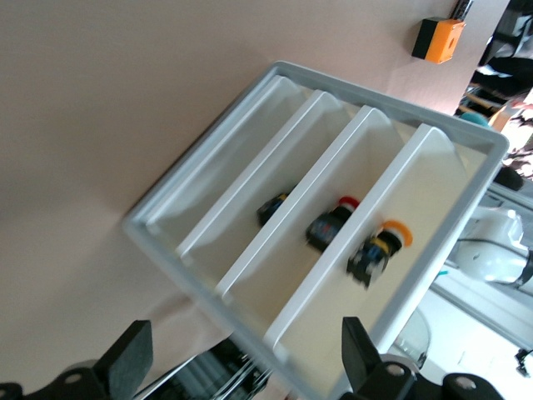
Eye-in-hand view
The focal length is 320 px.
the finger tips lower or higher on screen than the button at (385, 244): lower
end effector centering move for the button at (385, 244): right by 0.13 meters / up by 0.00 meters
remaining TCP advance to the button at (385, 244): 0.17 meters
